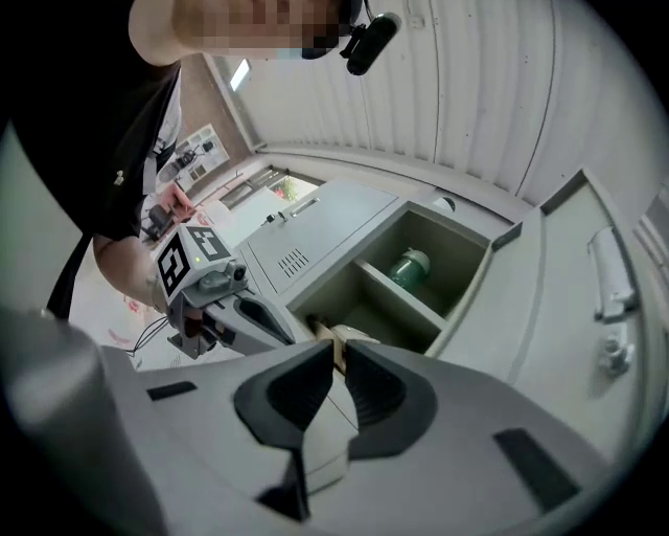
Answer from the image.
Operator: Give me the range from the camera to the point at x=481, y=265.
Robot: About 10.2 in
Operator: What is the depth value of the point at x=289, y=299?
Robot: About 12.7 in
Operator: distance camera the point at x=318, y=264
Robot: About 14.1 in
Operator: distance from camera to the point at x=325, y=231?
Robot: About 16.3 in
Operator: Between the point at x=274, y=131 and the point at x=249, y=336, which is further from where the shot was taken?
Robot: The point at x=274, y=131
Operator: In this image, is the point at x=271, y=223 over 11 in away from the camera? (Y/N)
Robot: Y
